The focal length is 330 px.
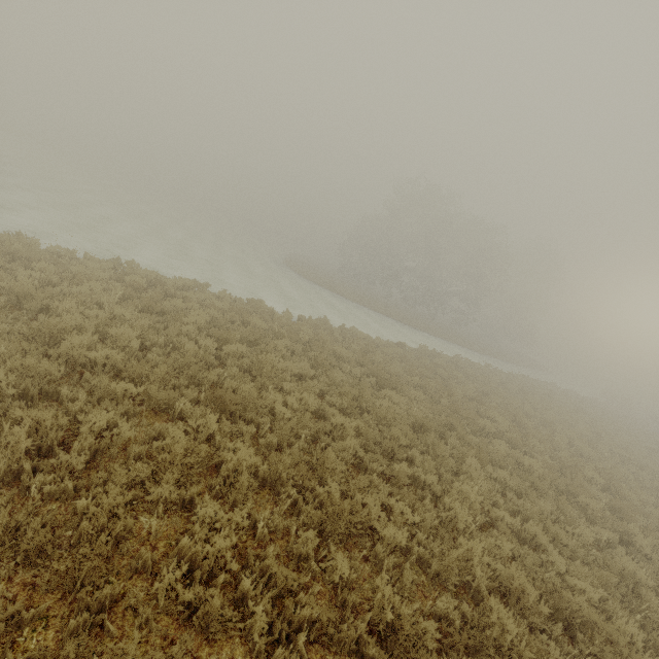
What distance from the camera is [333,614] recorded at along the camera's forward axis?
370cm

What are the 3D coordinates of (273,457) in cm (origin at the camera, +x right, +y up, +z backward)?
(-97, -222, -570)

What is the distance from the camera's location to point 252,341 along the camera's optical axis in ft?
35.0

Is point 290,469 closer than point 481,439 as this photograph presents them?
Yes

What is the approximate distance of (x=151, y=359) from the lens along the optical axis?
24.4 ft

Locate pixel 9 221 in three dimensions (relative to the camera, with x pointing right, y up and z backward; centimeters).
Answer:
(-1316, 443, -1356)

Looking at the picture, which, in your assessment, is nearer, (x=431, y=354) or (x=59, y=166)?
(x=431, y=354)

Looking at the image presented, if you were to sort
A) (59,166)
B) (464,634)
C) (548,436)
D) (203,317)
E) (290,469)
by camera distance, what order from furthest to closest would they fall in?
(59,166), (548,436), (203,317), (290,469), (464,634)

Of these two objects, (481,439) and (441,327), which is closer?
(481,439)

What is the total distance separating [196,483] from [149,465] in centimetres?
74

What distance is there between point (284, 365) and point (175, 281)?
655cm

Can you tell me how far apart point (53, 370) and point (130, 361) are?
61.5 inches

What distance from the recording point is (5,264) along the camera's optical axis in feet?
27.9

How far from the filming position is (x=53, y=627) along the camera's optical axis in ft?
9.78

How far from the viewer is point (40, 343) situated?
629cm

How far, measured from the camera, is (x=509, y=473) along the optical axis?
9.09 metres

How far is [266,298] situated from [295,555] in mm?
16990

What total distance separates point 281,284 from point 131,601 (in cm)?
2436

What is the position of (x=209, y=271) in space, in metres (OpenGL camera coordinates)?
(-7.57, 3.67, -20.78)

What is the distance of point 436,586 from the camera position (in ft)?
16.9

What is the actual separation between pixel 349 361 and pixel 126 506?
972 centimetres

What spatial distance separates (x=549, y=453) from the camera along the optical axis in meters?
12.4

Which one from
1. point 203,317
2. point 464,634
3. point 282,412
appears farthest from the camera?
point 203,317
